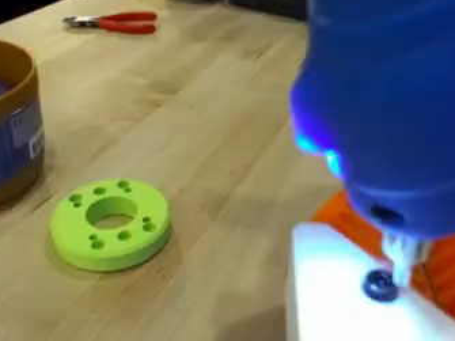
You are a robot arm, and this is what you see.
With the gripper opened to 19 cm, will the green disc at (99, 249) fit between the fingers?
Answer: Yes
How far is the green disc at (99, 249) from where the picture was taken (centimetres)?
Answer: I'd say 35.8 cm.
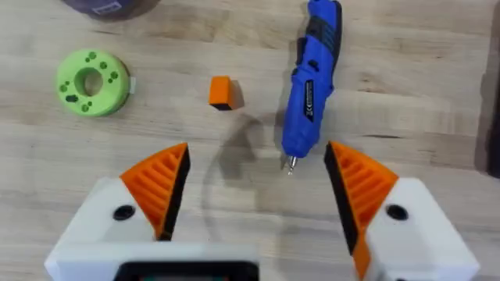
How far is the green disc at (86, 62) from where the picture was taken (centimetres)?
Answer: I'd say 37.0 cm.
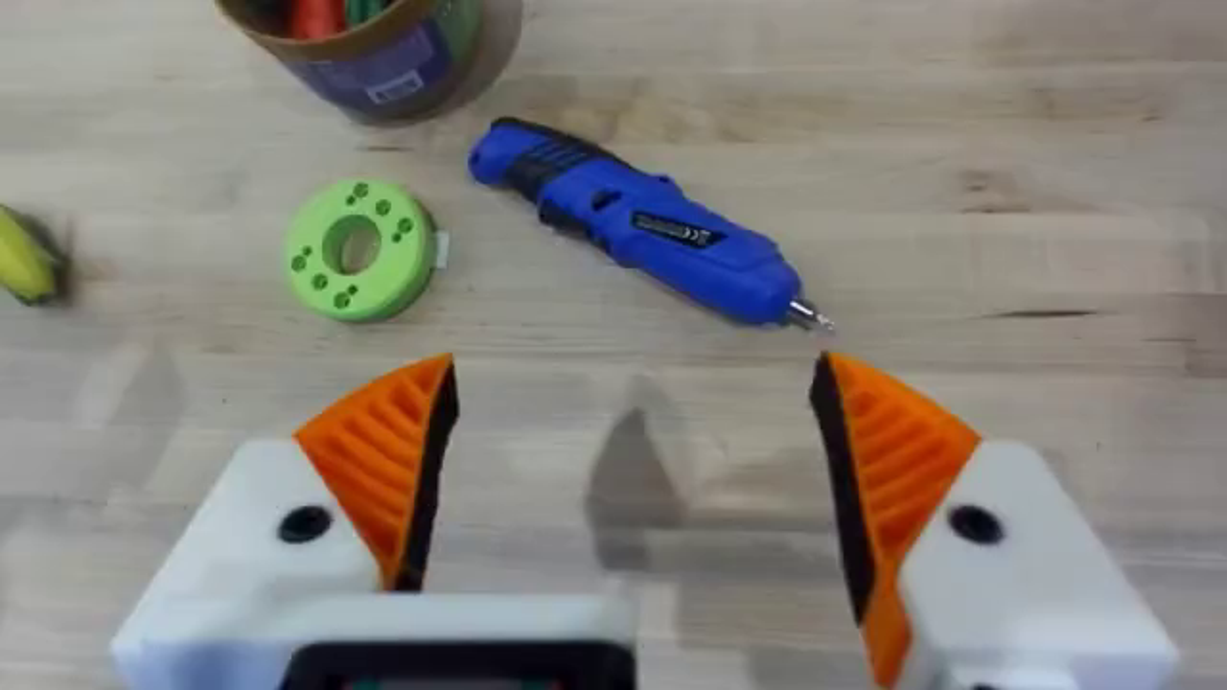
How far is the blue pen-shaped electric screwdriver at (606, 202) from where the picture was taken (centimetres)?
Answer: I'd say 38.5 cm.
